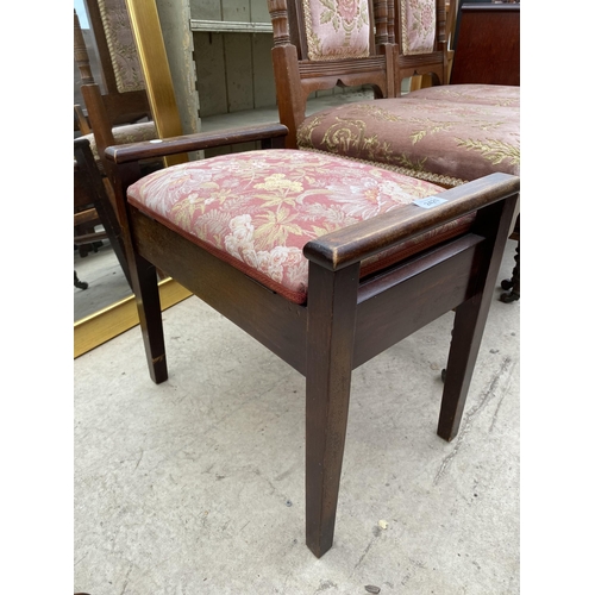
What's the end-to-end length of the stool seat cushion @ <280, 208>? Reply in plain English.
54 centimetres end to end.
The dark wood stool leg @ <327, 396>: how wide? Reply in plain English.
It measures about 6 centimetres.
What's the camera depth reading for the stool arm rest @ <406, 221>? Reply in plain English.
The depth is 80 centimetres.
